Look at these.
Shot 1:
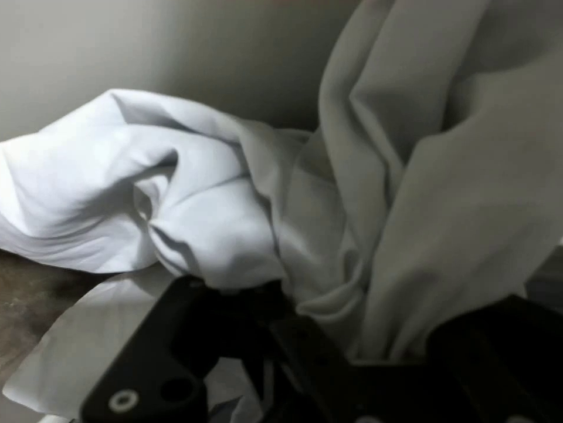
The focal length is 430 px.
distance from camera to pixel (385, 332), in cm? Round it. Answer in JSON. {"estimate_cm": 11}
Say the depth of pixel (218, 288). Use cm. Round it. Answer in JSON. {"estimate_cm": 12}
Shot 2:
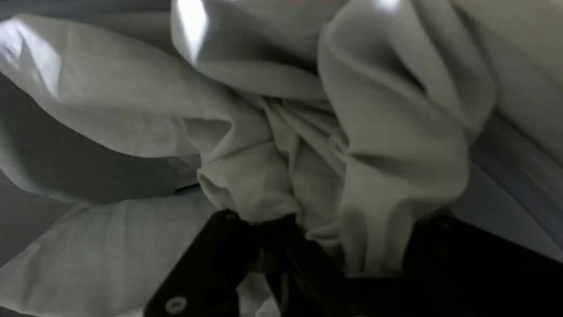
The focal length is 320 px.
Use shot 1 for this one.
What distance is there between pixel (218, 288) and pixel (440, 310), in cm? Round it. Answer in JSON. {"estimate_cm": 6}
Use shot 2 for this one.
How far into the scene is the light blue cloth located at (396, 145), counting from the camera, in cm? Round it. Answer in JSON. {"estimate_cm": 11}
